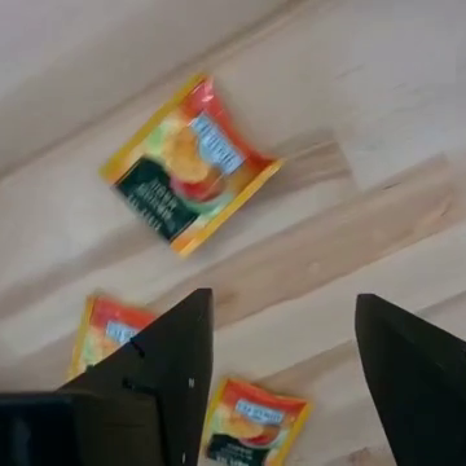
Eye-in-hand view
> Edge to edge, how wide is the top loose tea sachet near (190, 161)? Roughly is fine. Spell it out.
seven centimetres
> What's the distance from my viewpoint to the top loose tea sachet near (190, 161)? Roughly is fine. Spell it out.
twenty-one centimetres
